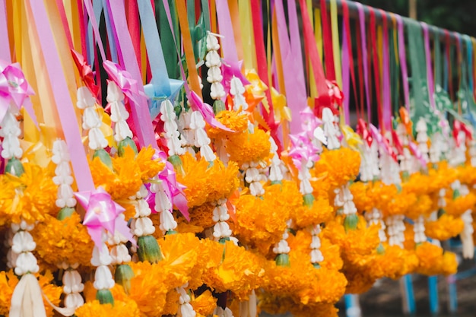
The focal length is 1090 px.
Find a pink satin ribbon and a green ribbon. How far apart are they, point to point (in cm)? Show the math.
Pink satin ribbon: at (365, 60), depth ≈ 212.2 cm
Green ribbon: at (417, 73), depth ≈ 225.0 cm
Difference across the image ≈ 12.4 cm
Depth difference = 225.0 − 212.2 = 12.8 cm
Distance = √(difference across the image² + depth difference²) = √(12.4² + 12.8²) = 17.8 cm
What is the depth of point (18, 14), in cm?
143.9
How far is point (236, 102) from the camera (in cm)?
163.5
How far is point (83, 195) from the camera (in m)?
1.385
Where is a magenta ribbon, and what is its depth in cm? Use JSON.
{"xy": [386, 81], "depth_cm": 217.7}
